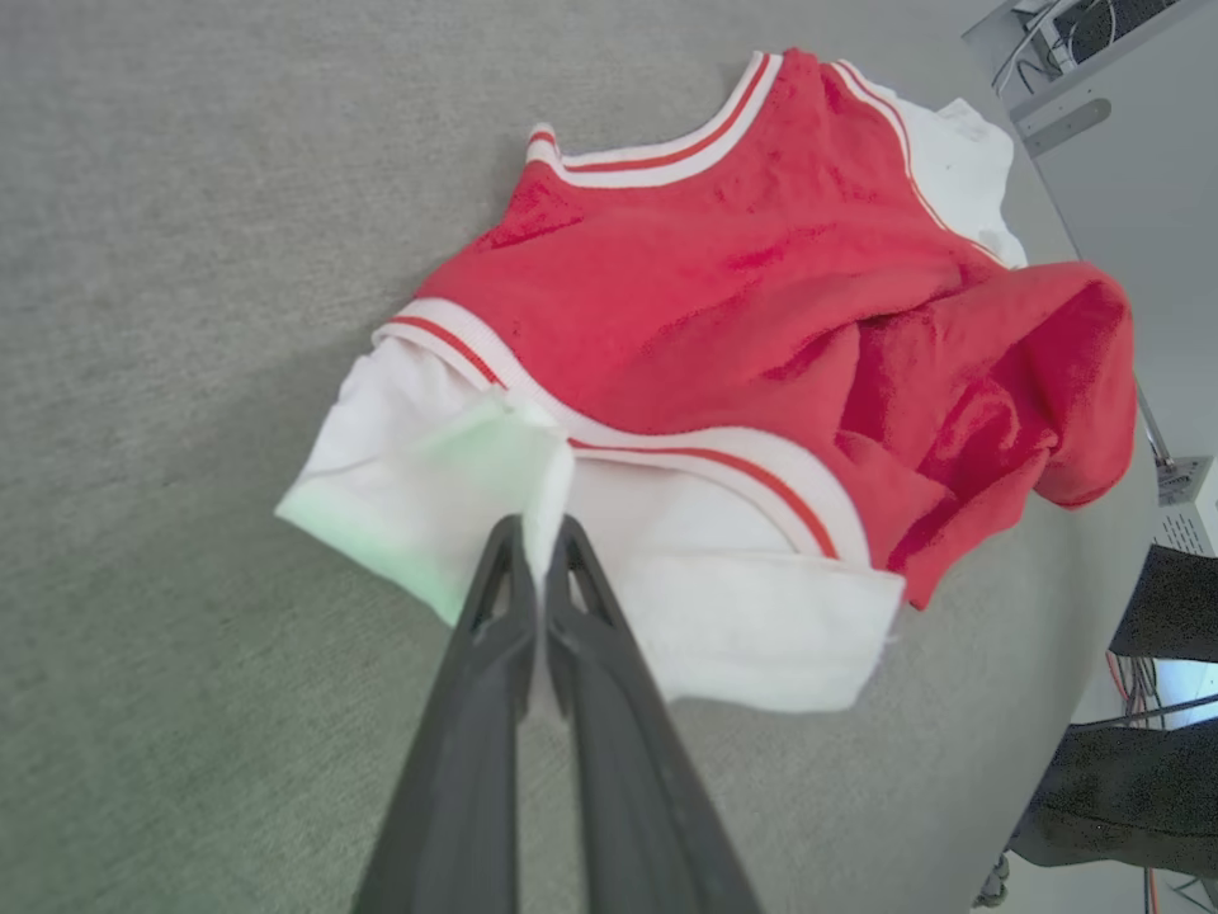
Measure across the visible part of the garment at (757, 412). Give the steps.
Real size ≈ 20.7 cm
Edge pixels: (504, 216), (950, 562)
Apparent size = √((950 - 504)² + (562 - 216)²) = 564 px
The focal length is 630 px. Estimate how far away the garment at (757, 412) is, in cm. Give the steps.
Depth = focal length × real size / apparent size = 630 × 20.7 / 564 = 23.1 cm
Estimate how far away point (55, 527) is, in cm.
13.1
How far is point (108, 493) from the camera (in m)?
0.137
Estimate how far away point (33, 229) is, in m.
0.145
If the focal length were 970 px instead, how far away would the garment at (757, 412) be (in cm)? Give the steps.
Depth = focal length × real size / apparent size = 970 × 20.7 / 564 = 35.6 cm
